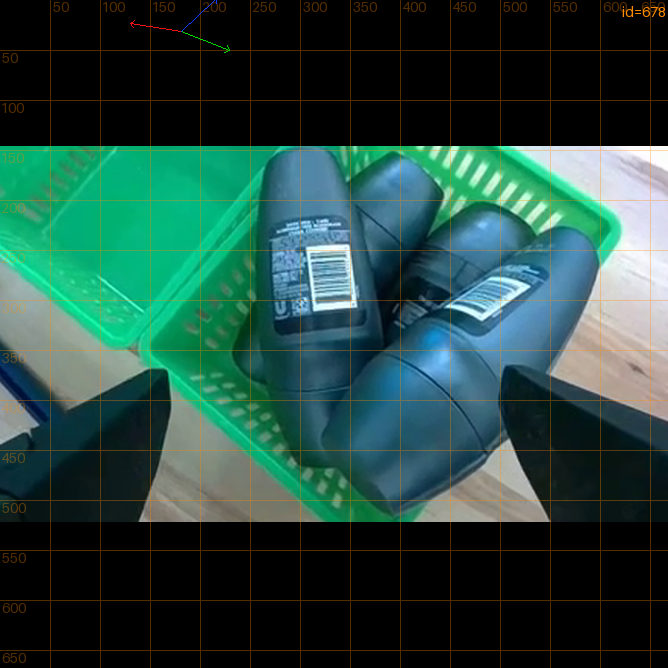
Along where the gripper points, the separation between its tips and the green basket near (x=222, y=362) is 4 in.
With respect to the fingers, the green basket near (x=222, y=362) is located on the left.
